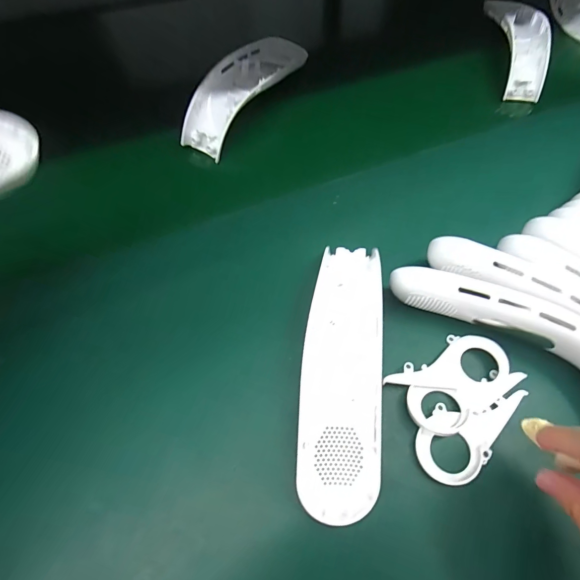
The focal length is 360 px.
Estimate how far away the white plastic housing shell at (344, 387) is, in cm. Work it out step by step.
Endpoints: (338, 248), (338, 526)
Real size ≈ 19.8 cm
Size in the image = 526 - 248 = 278 px
Distance = focal length * real size / size in the image = 360 * 19.8 / 278 = 25.6 cm
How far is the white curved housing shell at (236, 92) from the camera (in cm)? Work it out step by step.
Endpoints: (282, 38), (187, 146)
Real size ≈ 15.7 cm
Size in the image = sqrt((282 - 187)^2 + (146 - 38)^2) = 144 px
Distance = focal length * real size / size in the image = 360 * 15.7 / 144 = 39.2 cm
